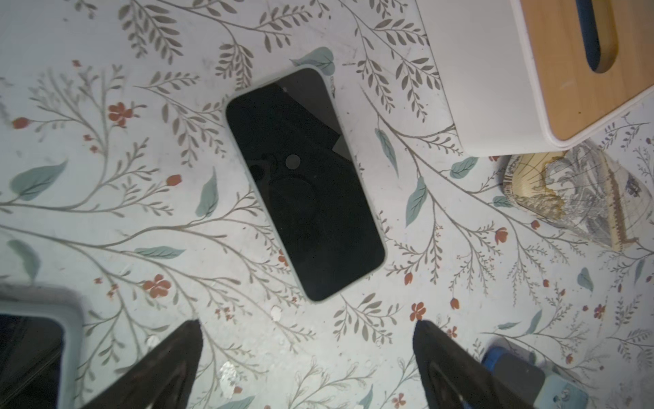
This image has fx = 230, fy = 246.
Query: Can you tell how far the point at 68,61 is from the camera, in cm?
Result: About 13.3 centimeters.
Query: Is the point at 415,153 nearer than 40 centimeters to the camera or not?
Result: Yes.
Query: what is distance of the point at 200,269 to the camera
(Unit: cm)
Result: About 15.7 centimeters.
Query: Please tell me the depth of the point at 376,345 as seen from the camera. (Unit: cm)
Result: About 18.8 centimeters.
